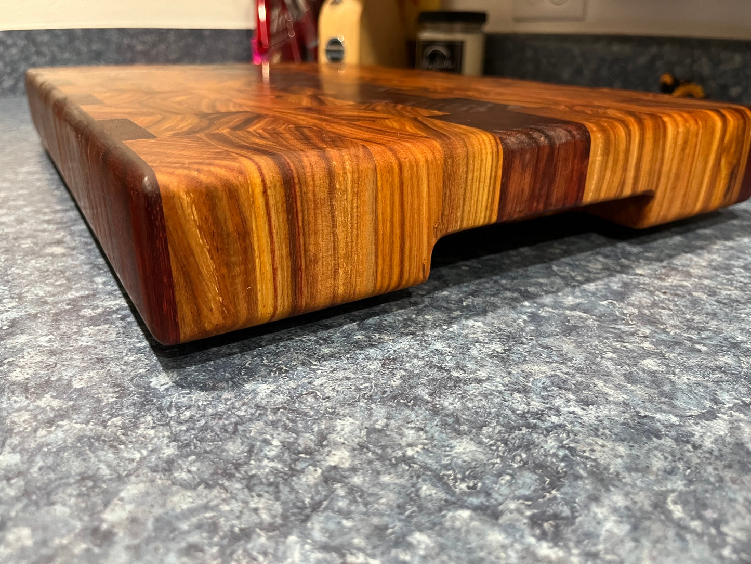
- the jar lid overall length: 70mm
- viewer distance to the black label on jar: 912mm
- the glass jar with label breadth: 70mm
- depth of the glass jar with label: 910mm
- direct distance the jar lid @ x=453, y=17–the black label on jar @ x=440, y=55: 40mm
